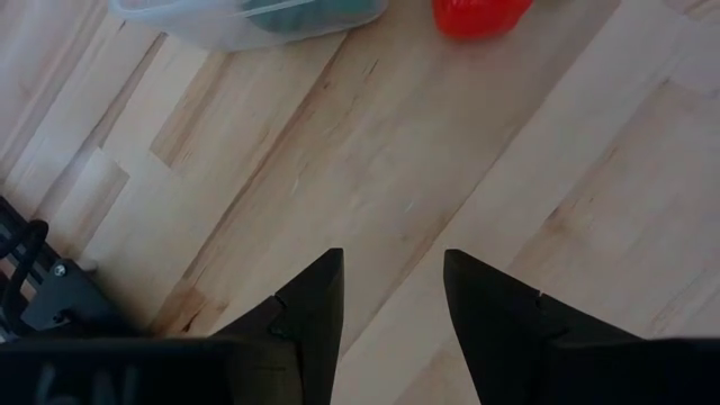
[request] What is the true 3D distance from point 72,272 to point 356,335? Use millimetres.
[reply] ~237 millimetres.
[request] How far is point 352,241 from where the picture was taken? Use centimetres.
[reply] ~26.0 centimetres.
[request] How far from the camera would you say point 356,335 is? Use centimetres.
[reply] ~25.8 centimetres.
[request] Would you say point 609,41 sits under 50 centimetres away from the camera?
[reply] Yes.
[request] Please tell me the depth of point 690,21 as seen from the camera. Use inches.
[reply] ~8.4 inches.
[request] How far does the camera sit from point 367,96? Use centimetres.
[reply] ~26.1 centimetres.
